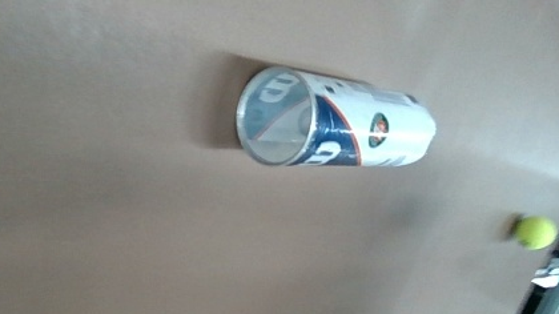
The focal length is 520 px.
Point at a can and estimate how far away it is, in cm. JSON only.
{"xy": [334, 120], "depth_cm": 39.5}
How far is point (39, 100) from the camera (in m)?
0.31
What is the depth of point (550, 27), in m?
0.78
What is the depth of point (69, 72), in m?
0.32
